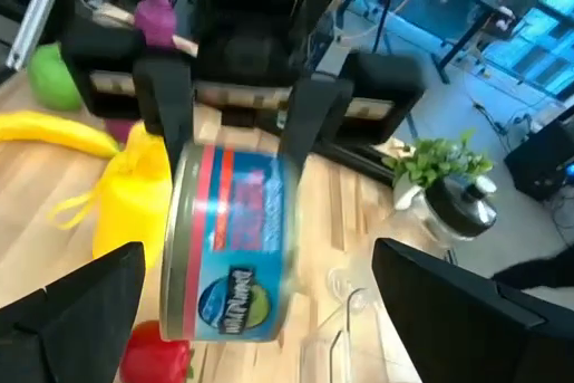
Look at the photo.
Is the red fruit nearer the camera than the tuna can, or is it the reverse? Tell me briefly. The tuna can, I think.
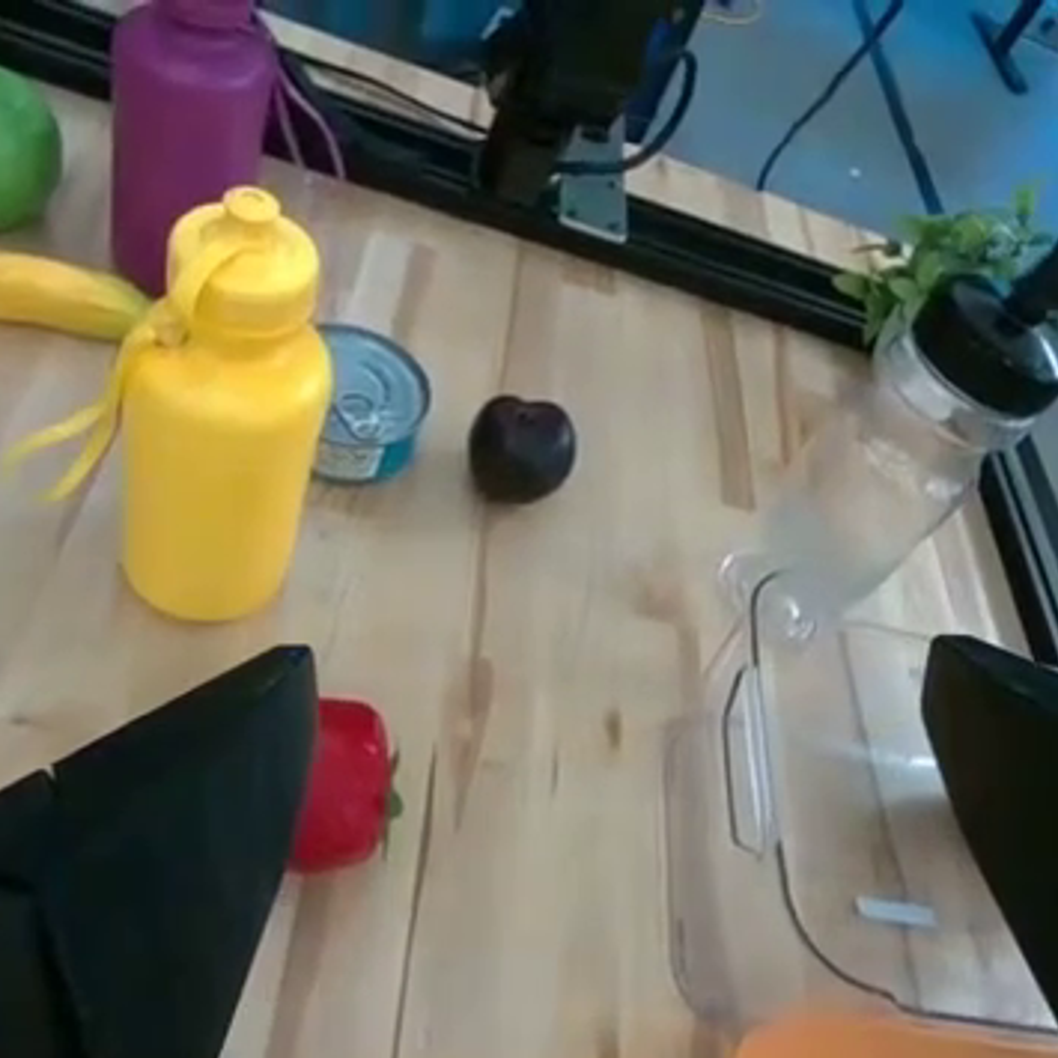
Is the red fruit at (350, 809) nearer the camera than the dark round fruit at (520, 448), or is it the reverse? Tell me briefly. The red fruit, I think.
